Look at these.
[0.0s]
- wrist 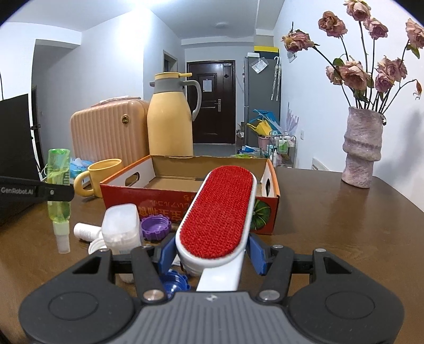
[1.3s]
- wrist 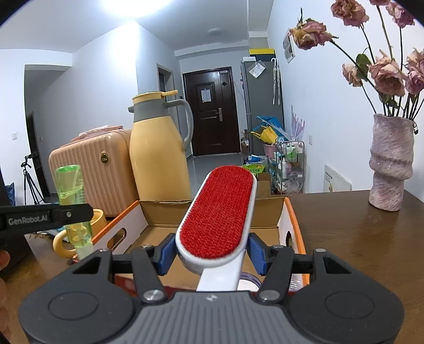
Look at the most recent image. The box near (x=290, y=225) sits 1 ft from the camera.
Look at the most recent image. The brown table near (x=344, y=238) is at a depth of 1 ft.
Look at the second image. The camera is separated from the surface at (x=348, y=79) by 1 ft.
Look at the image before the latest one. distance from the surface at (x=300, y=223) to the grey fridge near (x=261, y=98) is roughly 9 ft
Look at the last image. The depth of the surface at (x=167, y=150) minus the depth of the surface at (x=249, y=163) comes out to -8 ft.
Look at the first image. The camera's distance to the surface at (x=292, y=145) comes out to 6 ft.
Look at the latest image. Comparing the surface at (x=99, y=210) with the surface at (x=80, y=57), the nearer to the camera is the surface at (x=99, y=210).
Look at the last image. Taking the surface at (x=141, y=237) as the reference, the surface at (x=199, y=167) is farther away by 12 ft.
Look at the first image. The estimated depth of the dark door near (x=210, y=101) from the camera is 14 ft.
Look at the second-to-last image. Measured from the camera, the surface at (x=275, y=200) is 1 ft away.
